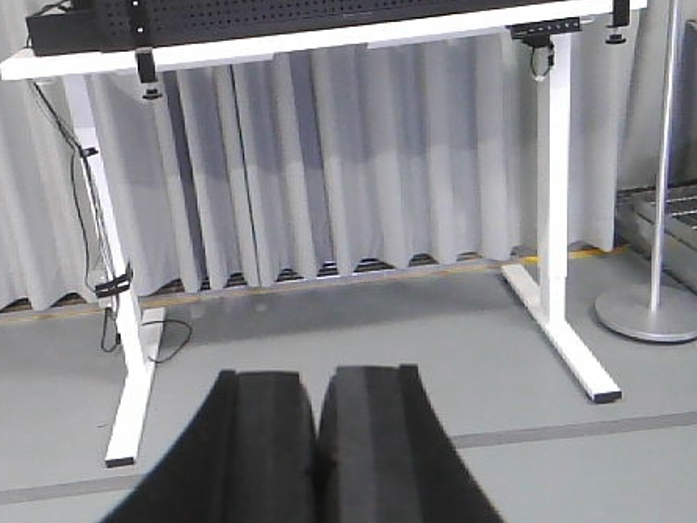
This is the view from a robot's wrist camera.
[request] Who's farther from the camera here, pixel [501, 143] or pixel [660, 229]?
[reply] Pixel [501, 143], it's more distant.
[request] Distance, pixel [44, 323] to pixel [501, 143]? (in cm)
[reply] My estimate is 142 cm.
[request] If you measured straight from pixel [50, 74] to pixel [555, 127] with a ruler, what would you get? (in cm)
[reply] Somewhere around 107 cm.
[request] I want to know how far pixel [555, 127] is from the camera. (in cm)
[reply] Roughly 174 cm from the viewpoint.
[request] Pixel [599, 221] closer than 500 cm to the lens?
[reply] yes
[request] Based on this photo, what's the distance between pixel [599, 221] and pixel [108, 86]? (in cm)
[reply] They're about 146 cm apart.
